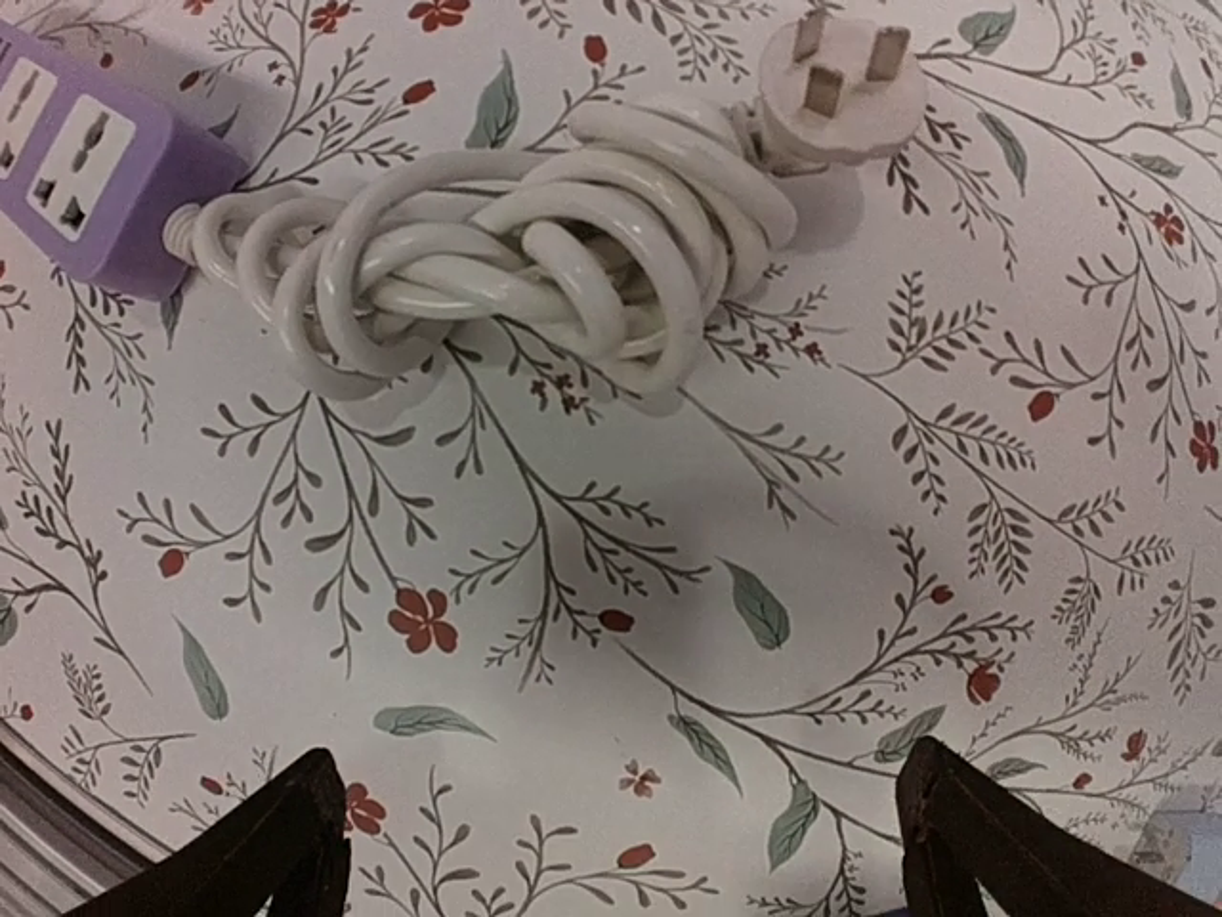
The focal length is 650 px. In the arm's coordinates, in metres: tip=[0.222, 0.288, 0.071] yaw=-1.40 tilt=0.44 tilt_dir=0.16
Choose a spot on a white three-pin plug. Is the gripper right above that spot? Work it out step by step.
White three-pin plug: at (841, 81)
Going straight down, the gripper lands at: (618, 670)
Error right in the picture ≈ 0.043 m
Error up in the picture ≈ 0.120 m
Picture right, in the arm's axes = (cos(yaw), sin(yaw)) = (cos(-1.40), sin(-1.40)) = (0.170, -0.985)
Picture up, in the arm's axes = (-sin(yaw), cos(yaw)) = (0.985, 0.170)
Move = error right · picture right + error up · picture up = 0.043 · (0.170, -0.985) + 0.120 · (0.985, 0.170) = (0.126, -0.022) m
New position = tip + move = (0.222, 0.288) + (0.126, -0.022) = (0.348, 0.266) m
Length of the move = √(0.126² + (-0.022)²) = 0.128 m
Lined up (within 0.02 m)? 0.128 ≥ 0.02, so no
